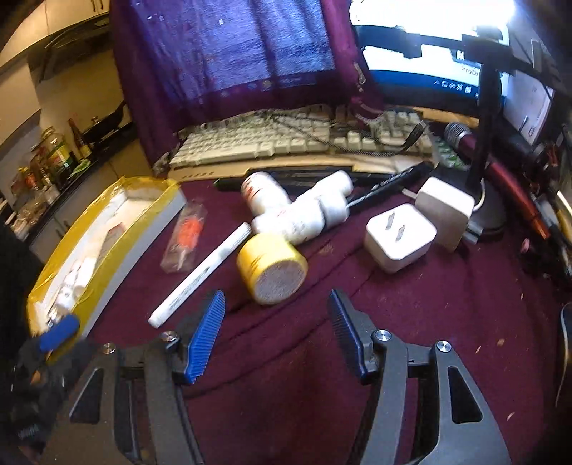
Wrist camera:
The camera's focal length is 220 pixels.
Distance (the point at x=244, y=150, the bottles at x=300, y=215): 7in.
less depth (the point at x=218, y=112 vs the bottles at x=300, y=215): The bottles at x=300, y=215.
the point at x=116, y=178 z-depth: 33in.
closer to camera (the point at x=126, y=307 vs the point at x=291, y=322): The point at x=291, y=322.
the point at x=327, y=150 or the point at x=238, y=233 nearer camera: The point at x=238, y=233.
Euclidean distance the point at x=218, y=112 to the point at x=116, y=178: 33in.
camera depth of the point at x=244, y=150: 12in.
